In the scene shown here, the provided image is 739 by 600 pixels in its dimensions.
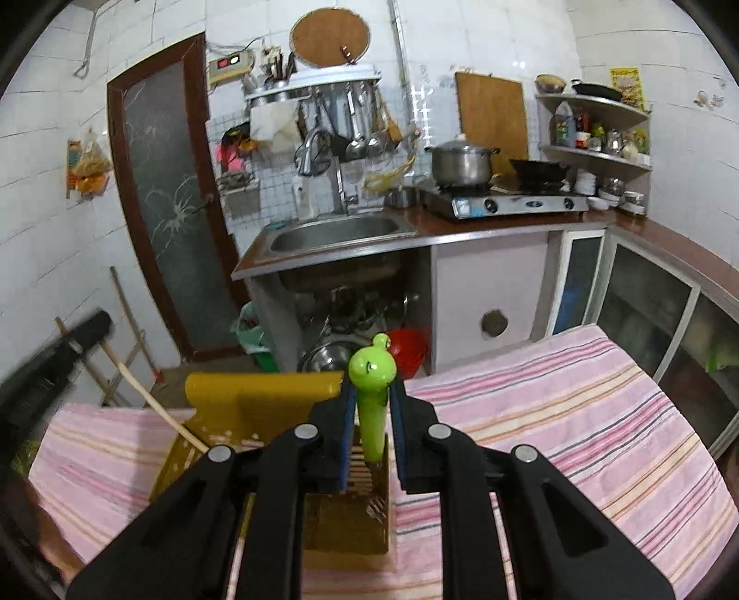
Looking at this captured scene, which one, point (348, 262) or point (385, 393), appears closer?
point (385, 393)

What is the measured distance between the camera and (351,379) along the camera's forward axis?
10.8 cm

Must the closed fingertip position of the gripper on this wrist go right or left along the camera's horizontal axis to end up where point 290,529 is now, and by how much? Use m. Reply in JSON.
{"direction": "left", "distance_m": 0.017}

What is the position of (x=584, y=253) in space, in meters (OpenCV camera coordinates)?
(0.954, -0.220, 0.994)

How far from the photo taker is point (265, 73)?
894 millimetres

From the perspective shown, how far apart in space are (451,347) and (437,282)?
1.112 feet

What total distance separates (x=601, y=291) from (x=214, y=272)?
2.016 meters

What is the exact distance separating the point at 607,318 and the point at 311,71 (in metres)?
1.863

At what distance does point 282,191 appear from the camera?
121.9 centimetres

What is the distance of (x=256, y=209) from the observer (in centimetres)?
123.7

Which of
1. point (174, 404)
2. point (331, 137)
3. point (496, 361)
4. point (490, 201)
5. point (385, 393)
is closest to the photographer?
point (385, 393)

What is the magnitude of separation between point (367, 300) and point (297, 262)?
0.528m

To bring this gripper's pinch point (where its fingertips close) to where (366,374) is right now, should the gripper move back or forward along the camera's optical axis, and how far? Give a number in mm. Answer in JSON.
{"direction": "back", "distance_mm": 26}

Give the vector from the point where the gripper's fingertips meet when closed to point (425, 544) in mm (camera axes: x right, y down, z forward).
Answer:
(46, 171, 45)

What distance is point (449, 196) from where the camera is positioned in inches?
37.00

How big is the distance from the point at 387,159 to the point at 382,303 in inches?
26.84

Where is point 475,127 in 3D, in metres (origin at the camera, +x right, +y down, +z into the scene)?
(0.533, -0.895, 1.182)

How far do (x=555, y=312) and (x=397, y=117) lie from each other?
45.75 inches

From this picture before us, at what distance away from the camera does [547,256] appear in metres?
1.037

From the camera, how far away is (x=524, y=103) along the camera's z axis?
1146 mm

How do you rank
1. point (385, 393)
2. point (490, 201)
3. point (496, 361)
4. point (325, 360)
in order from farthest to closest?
point (325, 360)
point (490, 201)
point (496, 361)
point (385, 393)

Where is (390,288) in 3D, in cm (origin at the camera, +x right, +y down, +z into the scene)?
(8.8, -6.3, 126.5)

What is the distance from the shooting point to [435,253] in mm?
879

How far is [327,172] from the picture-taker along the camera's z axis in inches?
45.43

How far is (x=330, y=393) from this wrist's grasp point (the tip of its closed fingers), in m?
0.032

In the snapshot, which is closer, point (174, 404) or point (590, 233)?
point (590, 233)

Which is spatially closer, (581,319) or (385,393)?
(385,393)
